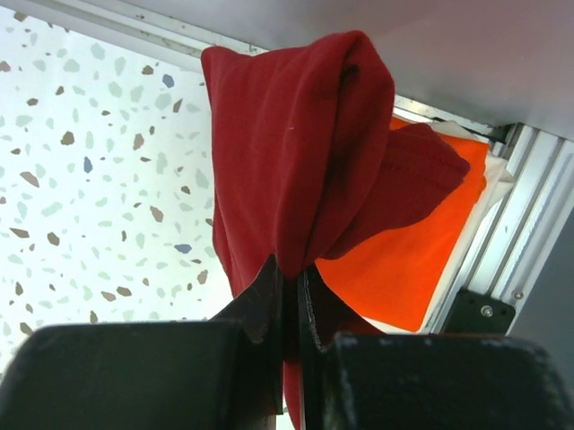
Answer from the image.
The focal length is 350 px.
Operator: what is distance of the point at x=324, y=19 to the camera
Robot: 262 mm
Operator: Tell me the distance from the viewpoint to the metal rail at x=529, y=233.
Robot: 405 mm
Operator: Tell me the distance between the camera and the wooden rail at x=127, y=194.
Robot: I don't see a wooden rail.
